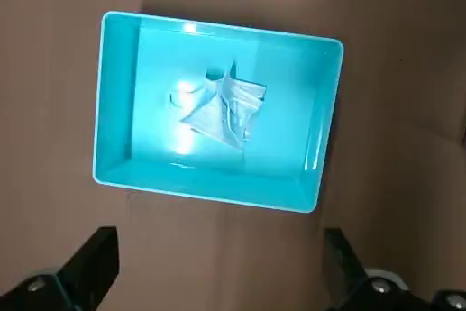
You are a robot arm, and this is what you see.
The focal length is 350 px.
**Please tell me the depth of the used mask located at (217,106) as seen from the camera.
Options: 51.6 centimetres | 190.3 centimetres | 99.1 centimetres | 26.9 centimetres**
51.6 centimetres

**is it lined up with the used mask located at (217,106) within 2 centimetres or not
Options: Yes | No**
No

